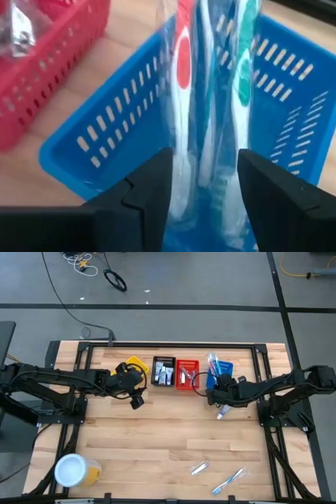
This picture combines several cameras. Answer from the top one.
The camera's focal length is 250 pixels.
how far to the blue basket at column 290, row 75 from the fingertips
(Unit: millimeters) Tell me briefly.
About 111 mm straight-line.
